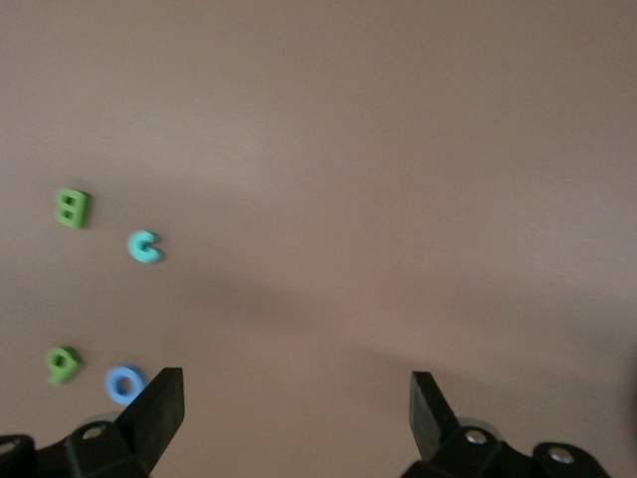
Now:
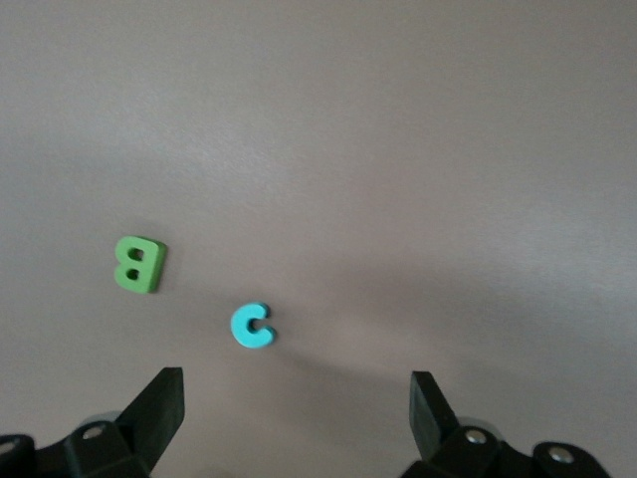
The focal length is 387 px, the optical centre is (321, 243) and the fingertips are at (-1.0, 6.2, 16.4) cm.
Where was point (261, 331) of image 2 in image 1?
[151, 250]
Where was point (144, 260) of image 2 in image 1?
[76, 205]
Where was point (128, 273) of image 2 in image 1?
[64, 213]
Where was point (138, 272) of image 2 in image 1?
[71, 213]
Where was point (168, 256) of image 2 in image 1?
[94, 203]
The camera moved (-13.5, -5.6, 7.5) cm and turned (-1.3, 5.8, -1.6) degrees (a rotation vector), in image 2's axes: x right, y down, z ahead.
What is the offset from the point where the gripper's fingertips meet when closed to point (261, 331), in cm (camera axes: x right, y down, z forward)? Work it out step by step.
In image 1: (151, 250)
Lens distortion: small
Without the rotation = (151, 250) rotated by (1.3, -5.8, 1.6) degrees = (102, 236)
Disparity in x = 102 − 261 = -159 px
Pixels from centre = 102 − 321 = -219 px
Depth = (focal length × move right − pixels from centre × move ahead) ÷ disparity = (387 × (-13.5) − (-219) × 7.5) ÷ (-159) = (-5224.5 − (-1642.5)) ÷ (-159) = -3582 ÷ (-159) = 22.5 cm
Right of the camera = (x − centre x) × depth ÷ focal length = (261 − 321) × 22.5 ÷ 387 = -3.5 cm
Down from the camera = (y − centre y) × depth ÷ focal length = (331 − 243) × 22.5 ÷ 387 = 5.1 cm
From the fingertips = (right, down, depth) − fingertips = (-3.5, 5.1, 22.5) − (-1.0, 6.2, 16.4) = (-2.5, -1.1, 6.1) cm
Would the fingertips close on that exact spot? no
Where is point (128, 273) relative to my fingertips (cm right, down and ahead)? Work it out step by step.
In image 1: (64, 213)
Lens distortion: small
Without the rotation = (64, 213) rotated by (1.3, -5.8, 1.6) degrees = (4, 193)
Disparity in x = 4 − 128 = -124 px
Pixels from centre = 4 − 321 = -317 px
Depth = (focal length × move right − pixels from centre × move ahead) ÷ disparity = (387 × (-13.5) − (-317) × 7.5) ÷ (-124) = (-5224.5 − (-2377.5)) ÷ (-124) = -2847 ÷ (-124) = 23.0 cm
Right of the camera = (x − centre x) × depth ÷ focal length = (128 − 321) × 23.0 ÷ 387 = -11.5 cm
Down from the camera = (y − centre y) × depth ÷ focal length = (273 − 243) × 23.0 ÷ 387 = 1.8 cm
From the fingertips = (right, down, depth) − fingertips = (-11.5, 1.8, 23.0) − (-1.0, 6.2, 16.4) = (-10.5, -4.4, 6.6) cm
Would the fingertips close on that exact spot? no
